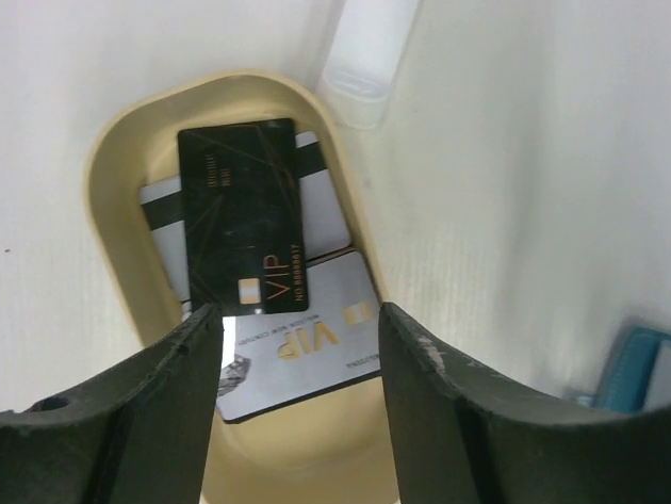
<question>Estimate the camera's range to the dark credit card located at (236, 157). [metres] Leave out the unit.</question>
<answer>0.191</answer>
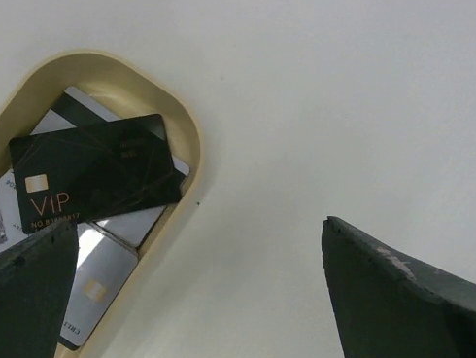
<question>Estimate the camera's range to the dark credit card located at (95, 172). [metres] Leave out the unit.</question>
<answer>0.228</answer>
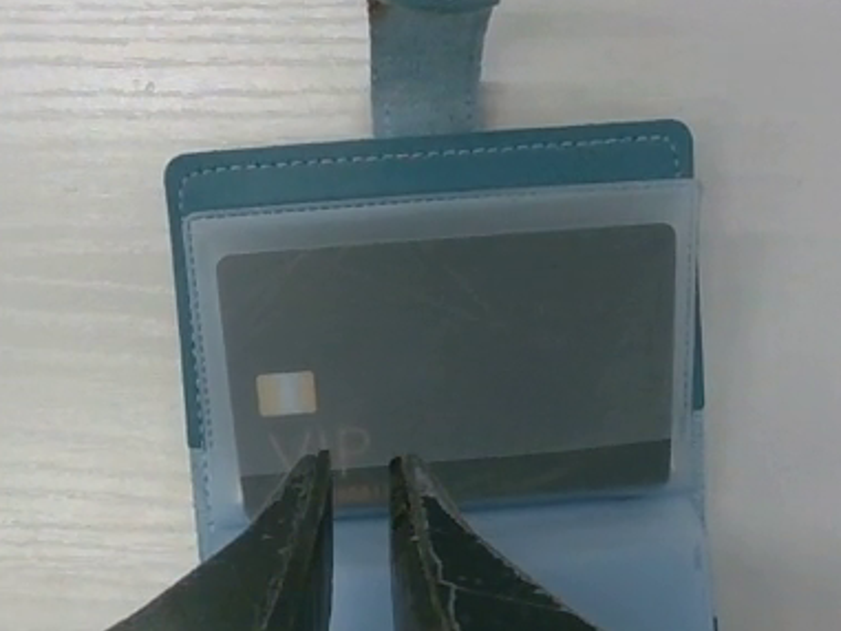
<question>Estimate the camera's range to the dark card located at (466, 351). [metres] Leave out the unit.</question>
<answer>0.181</answer>
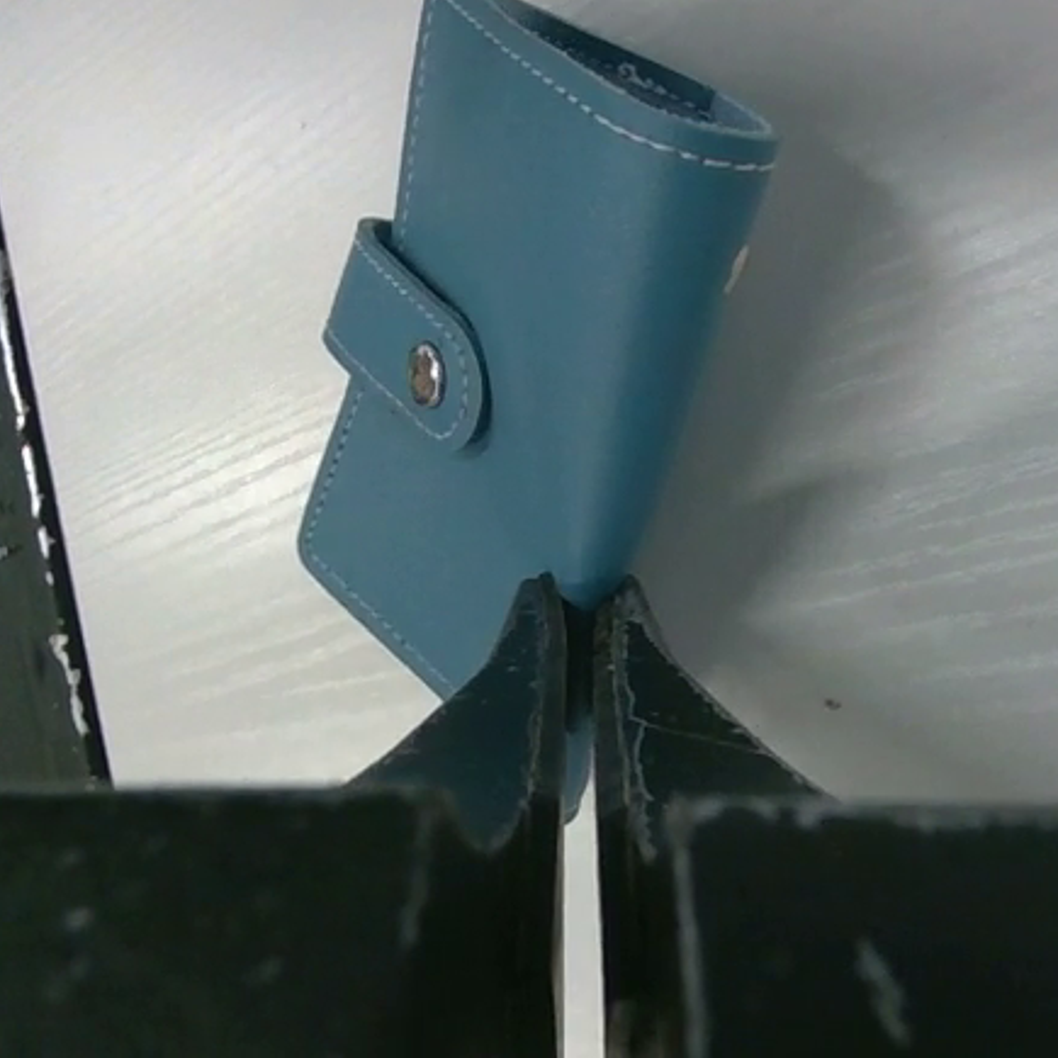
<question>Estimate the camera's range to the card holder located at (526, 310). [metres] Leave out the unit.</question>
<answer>0.132</answer>
